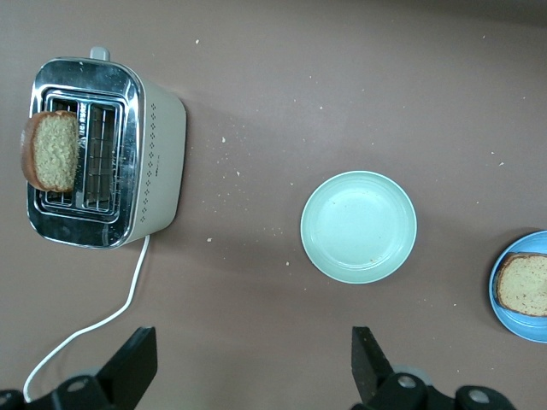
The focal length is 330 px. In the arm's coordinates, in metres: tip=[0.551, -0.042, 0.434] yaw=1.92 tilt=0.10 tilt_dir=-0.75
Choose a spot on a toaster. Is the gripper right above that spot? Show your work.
Toaster: pixel (122, 200)
Where the gripper would land: (293, 210)
Gap right in the picture ~ -0.215 m
Gap up in the picture ~ 0.041 m
Picture right, in the arm's axes = (cos(yaw), sin(yaw)) = (cos(1.92), sin(1.92)) = (-0.342, 0.940)
Picture up, in the arm's axes = (-sin(yaw), cos(yaw)) = (-0.940, -0.342)
Move = gap right * picture right + gap up * picture up = -0.215 * (-0.342, 0.940) + 0.041 * (-0.940, -0.342) = (0.035, -0.216) m
New position = tip + move = (0.551, -0.042) + (0.035, -0.216) = (0.586, -0.258) m
Length of the move = sqrt(0.035**2 + (-0.216)**2) = 0.219 m
Lined up (within 0.02 m)? 0.219 >= 0.02, so no
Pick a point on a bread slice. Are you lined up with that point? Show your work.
Bread slice: pixel (49, 132)
Where the gripper would land: (293, 210)
Gap right in the picture ~ -0.292 m
Gap up in the picture ~ 0.129 m
Picture right, in the arm's axes = (cos(yaw), sin(yaw)) = (cos(1.92), sin(1.92)) = (-0.342, 0.940)
Picture up, in the arm's axes = (-sin(yaw), cos(yaw)) = (-0.940, -0.342)
Move = gap right * picture right + gap up * picture up = -0.292 * (-0.342, 0.940) + 0.129 * (-0.940, -0.342) = (-0.021, -0.319) m
New position = tip + move = (0.551, -0.042) + (-0.021, -0.319) = (0.530, -0.361) m
Length of the move = sqrt((-0.021)**2 + (-0.319)**2) = 0.320 m
Lined up (within 0.02 m)? 0.320 >= 0.02, so no
